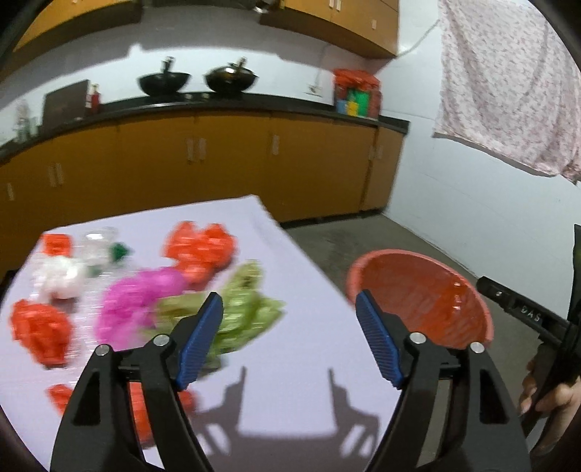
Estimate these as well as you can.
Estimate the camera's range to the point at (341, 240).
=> The point at (341, 240) sits about 142.3 cm away.
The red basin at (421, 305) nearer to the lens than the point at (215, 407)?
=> no
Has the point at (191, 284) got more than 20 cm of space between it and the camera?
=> yes
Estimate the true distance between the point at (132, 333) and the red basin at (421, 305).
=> roughly 51.4 cm
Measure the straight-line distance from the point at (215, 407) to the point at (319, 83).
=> I'd say 202.6 cm.
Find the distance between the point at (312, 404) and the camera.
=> Roughly 15.9 cm.
